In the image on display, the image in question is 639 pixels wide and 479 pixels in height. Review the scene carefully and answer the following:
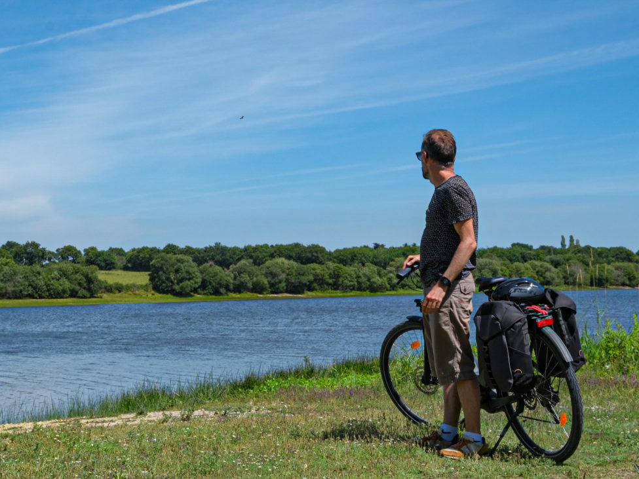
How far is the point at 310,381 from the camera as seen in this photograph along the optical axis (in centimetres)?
1073

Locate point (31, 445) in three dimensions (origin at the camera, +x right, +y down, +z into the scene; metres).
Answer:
(-2.41, 1.72, 5.33)

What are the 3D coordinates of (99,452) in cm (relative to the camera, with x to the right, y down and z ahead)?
(-170, 164, 491)

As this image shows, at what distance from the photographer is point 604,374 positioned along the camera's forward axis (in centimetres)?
848

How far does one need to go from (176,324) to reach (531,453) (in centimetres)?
4388

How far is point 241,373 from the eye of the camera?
15765 mm

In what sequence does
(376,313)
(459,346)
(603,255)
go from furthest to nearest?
1. (376,313)
2. (603,255)
3. (459,346)

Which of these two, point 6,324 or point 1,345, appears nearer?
point 1,345

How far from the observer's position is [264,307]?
70.7 m

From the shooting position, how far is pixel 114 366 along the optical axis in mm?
20944

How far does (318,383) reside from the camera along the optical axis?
10266mm

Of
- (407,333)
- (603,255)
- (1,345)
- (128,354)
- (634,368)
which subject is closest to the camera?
(407,333)

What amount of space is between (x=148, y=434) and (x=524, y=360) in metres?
3.36

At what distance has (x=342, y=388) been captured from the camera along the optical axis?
8.81m

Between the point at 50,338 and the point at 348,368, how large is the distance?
1152 inches

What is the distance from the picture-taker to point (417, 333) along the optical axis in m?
5.70

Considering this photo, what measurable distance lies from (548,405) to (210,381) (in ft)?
28.8

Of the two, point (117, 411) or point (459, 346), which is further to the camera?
point (117, 411)

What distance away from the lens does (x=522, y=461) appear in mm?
4450

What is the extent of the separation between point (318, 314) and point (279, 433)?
4666 cm

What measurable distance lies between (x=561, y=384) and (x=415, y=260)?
1408 mm

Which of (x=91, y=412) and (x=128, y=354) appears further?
(x=128, y=354)

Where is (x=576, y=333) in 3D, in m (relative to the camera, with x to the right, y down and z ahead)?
(1.80, 0.66, 4.44)
